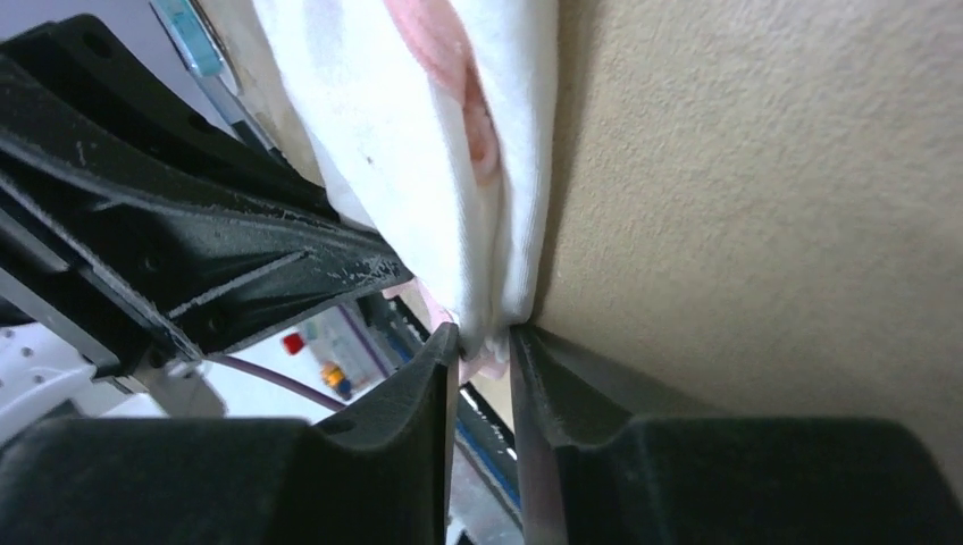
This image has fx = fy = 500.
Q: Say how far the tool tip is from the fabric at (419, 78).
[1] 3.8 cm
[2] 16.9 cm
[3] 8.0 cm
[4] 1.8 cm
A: 3
